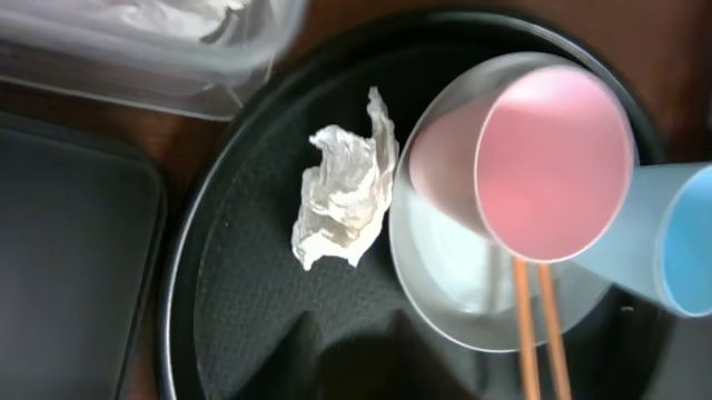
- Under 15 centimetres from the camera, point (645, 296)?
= no
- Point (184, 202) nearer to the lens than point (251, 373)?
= yes
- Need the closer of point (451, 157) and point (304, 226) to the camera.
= point (451, 157)
